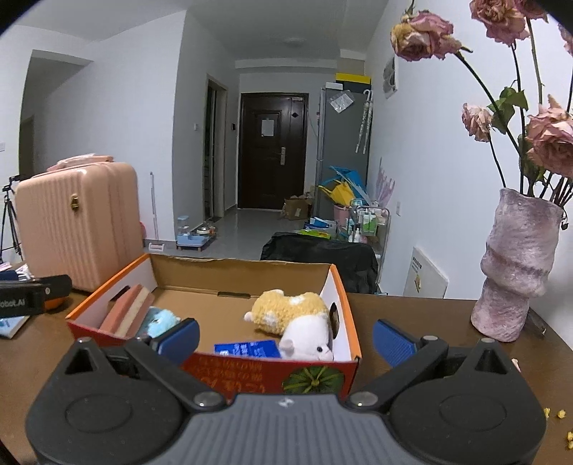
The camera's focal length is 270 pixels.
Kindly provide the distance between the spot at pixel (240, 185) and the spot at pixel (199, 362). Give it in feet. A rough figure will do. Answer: 15 ft
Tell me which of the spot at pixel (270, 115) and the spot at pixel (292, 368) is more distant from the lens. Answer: the spot at pixel (270, 115)
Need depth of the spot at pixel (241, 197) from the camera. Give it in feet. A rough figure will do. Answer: 15 ft
